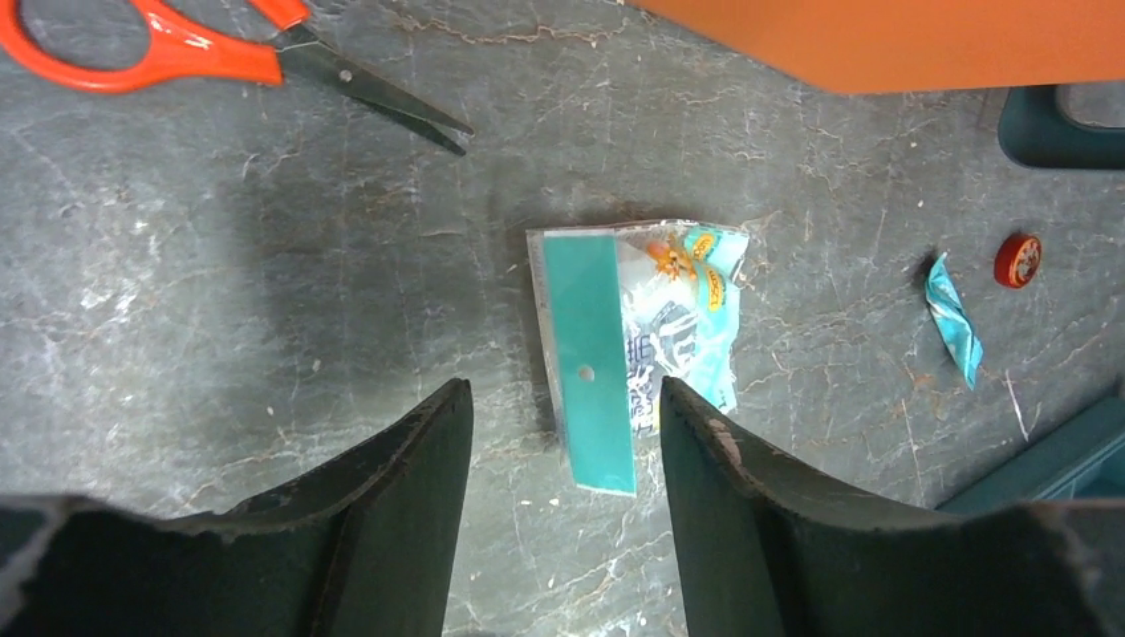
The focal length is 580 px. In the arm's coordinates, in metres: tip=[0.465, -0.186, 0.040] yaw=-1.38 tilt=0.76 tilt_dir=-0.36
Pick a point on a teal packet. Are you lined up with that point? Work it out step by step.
Teal packet: pixel (638, 291)
Going straight down, the gripper lands at: (538, 373)
Offset right in the picture ≈ 0.024 m
Offset up in the picture ≈ 0.024 m
Picture right, in the arm's axes = (cos(yaw), sin(yaw)) = (cos(-1.38), sin(-1.38)) = (0.190, -0.982)
Picture up, in the arm's axes = (-sin(yaw), cos(yaw)) = (0.982, 0.190)
Move = offset right × picture right + offset up × picture up = 0.024 × (0.190, -0.982) + 0.024 × (0.982, 0.190) = (0.028, -0.019) m
Goal = tip + move = (0.465, -0.186) + (0.028, -0.019) = (0.493, -0.205) m
Distance to move = √(0.028² + (-0.019)²) = 0.034 m
Lined up (within 0.02 m)? 0.034 ≥ 0.02, so no
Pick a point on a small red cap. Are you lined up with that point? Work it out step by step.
Small red cap: pixel (1020, 251)
Going straight down, the gripper lands at: (538, 373)
Offset right in the picture ≈ 0.248 m
Offset up in the picture ≈ 0.018 m
Picture right, in the arm's axes = (cos(yaw), sin(yaw)) = (cos(-1.38), sin(-1.38)) = (0.190, -0.982)
Picture up, in the arm's axes = (-sin(yaw), cos(yaw)) = (0.982, 0.190)
Move = offset right × picture right + offset up × picture up = 0.248 × (0.190, -0.982) + 0.018 × (0.982, 0.190) = (0.065, -0.240) m
Goal = tip + move = (0.465, -0.186) + (0.065, -0.240) = (0.530, -0.426) m
Distance to move = √(0.065² + (-0.240)²) = 0.249 m
Lined up (within 0.02 m)? 0.249 ≥ 0.02, so no
